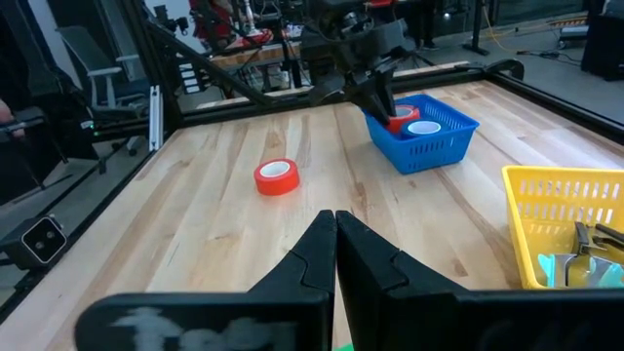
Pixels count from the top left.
As far as I can tell, pixel <58, 323> is 30.2 cm from the camera.
The z-distance from the camera to pixel <98, 253> is 38.5 cm.
Seen from the camera, pixel <504, 299> lies at a depth of 3.5 cm.
The depth of pixel <567, 33> is 343.0 cm.
The range from the camera to pixel <407, 176> is 42.7 cm.
